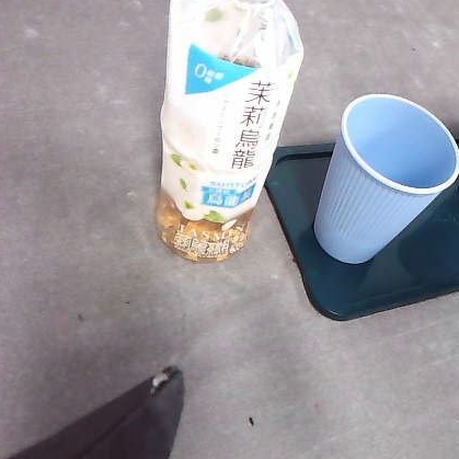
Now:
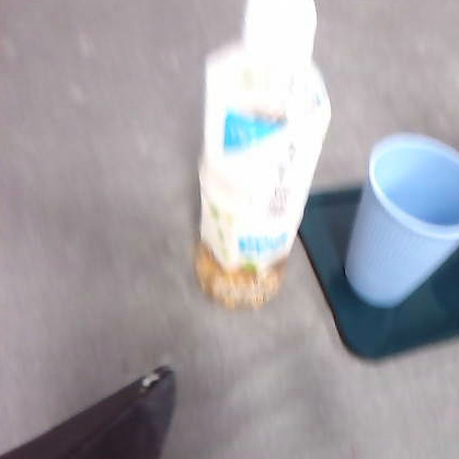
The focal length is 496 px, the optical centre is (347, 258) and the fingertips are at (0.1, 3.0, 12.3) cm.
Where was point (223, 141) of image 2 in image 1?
[186, 82]
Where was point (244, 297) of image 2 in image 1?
[208, 249]
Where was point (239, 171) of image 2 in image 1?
[203, 116]
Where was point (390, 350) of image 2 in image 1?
[356, 307]
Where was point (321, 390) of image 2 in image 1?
[286, 345]
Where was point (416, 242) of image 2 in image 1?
[387, 198]
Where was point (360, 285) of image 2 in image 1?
[329, 241]
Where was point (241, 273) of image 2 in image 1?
[204, 223]
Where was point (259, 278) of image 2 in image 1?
[223, 229]
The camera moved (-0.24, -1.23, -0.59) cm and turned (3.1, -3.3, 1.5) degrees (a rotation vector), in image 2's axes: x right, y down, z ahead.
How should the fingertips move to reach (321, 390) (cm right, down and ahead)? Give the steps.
Match in image 1: (286, 345)
Lens distortion: small
Corrected for the turn = (286, 345) rotated by (-3.1, 3.3, -1.5) degrees = (317, 374)
Shift in y = 374 − 390 = -16 px
Pixels from centre = 374 − 258 = 116 px
Depth = (focal length × move down − pixels from centre × move ahead) / shift = (496 × (-1.23) − 116 × (-0.59)) / (-16) = (-610.08 − (-68.44)) / (-16) = -541.64 / (-16) = 33.9 cm
Right of the camera = (x − centre x) × depth / focal length = (321 − 347) × 33.9 / 496 = -1.8 cm
Down from the camera = (y − centre y) × depth / focal length = (390 − 258) × 33.9 / 496 = 9.0 cm
From the fingertips = (right, down, depth) − fingertips = (-1.8, 9.0, 33.9) − (0.1, 3.0, 12.3) = (-1.9, 6.0, 21.6) cm
Between the fingers? no
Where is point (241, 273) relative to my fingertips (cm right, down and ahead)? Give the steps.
Match in image 1: (204, 223)
Lens distortion: small
Corrected for the turn = (204, 223) rotated by (-3.1, 3.3, -1.5) degrees = (234, 254)
Shift in y = 254 − 273 = -19 px
Pixels from centre = 254 − 258 = -4 px
Depth = (focal length × move down − pixels from centre × move ahead) / shift = (496 × (-1.23) − (-4) × (-0.59)) / (-19) = (-610.08 − 2.36) / (-19) = -612.44 / (-19) = 32.2 cm
Right of the camera = (x − centre x) × depth / focal length = (241 − 347) × 32.2 / 496 = -6.9 cm
Down from the camera = (y − centre y) × depth / focal length = (273 − 258) × 32.2 / 496 = 1.0 cm
From the fingertips = (right, down, depth) − fingertips = (-6.9, 1.0, 32.2) − (0.1, 3.0, 12.3) = (-7.0, -2.0, 19.9) cm
Between the fingers? no
